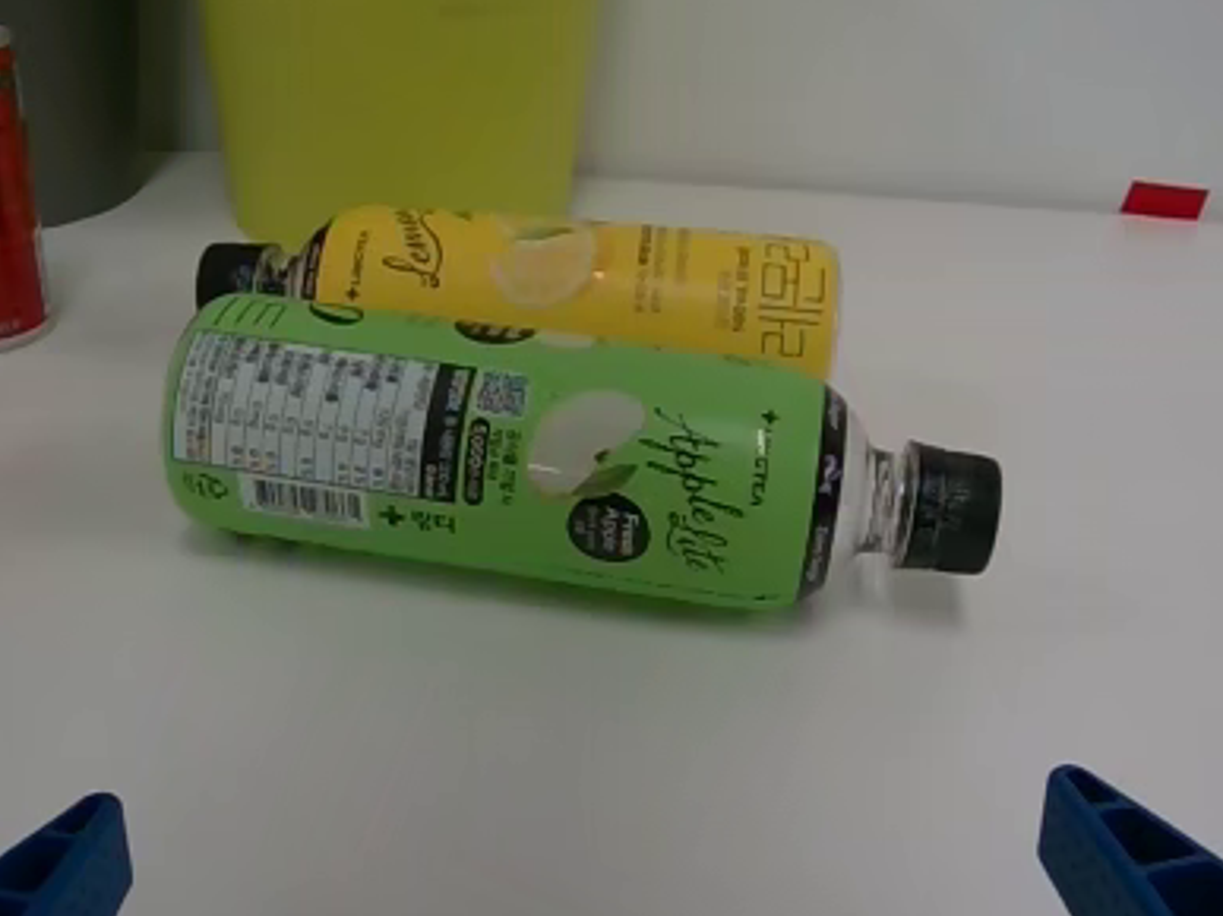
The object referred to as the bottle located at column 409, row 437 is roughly 203 millimeters long.
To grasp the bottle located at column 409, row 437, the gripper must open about 59 millimeters.
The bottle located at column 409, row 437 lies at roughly 295 millimeters from the camera.
